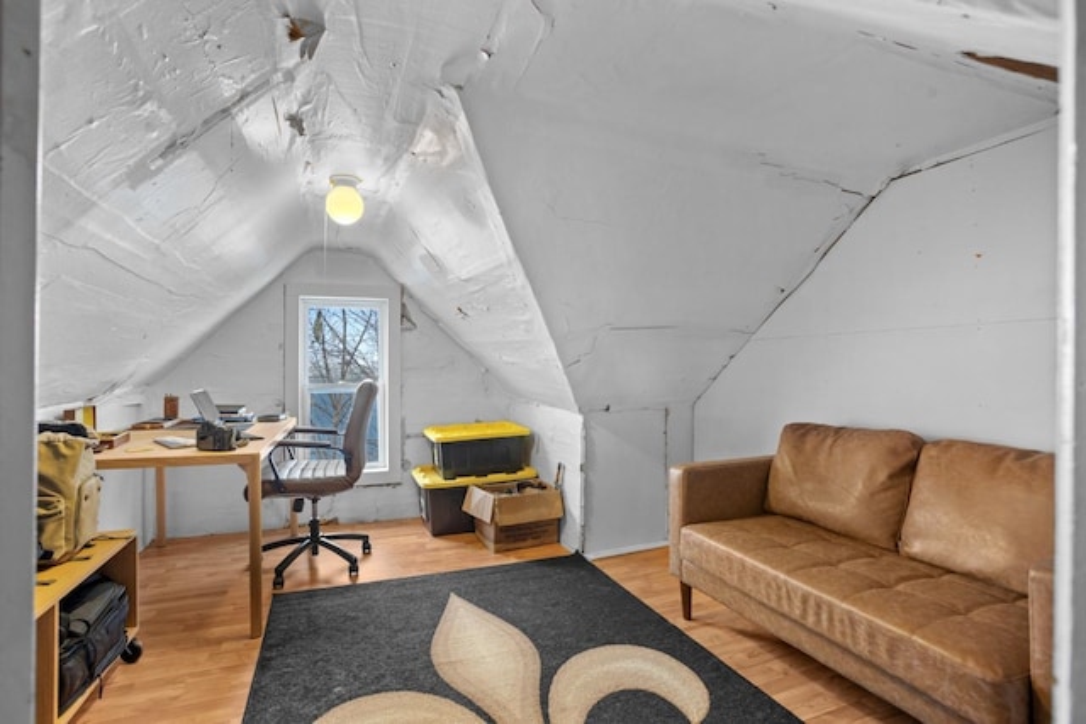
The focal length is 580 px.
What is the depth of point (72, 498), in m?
1.713
